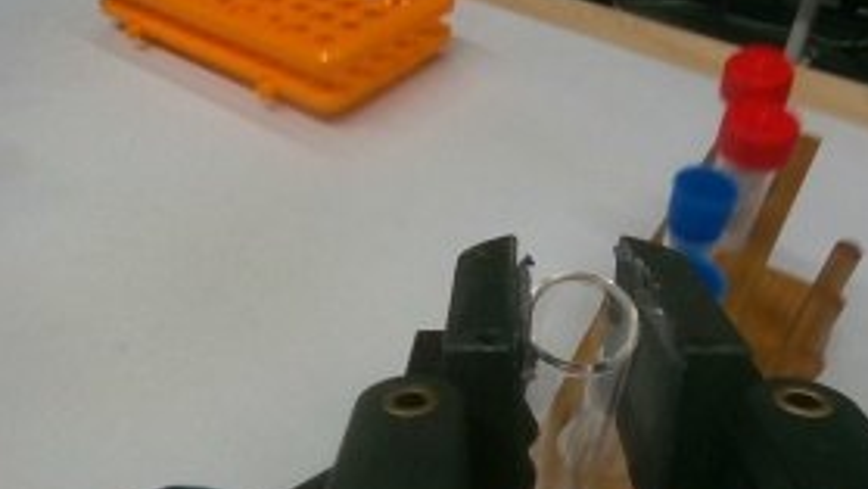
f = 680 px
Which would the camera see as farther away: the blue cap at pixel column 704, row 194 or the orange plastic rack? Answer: orange plastic rack
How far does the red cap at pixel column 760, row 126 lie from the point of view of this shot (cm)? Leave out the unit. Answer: 18.0
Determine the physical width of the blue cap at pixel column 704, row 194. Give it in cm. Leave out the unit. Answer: 1.5
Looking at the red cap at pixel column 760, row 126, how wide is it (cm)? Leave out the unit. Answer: 2.0
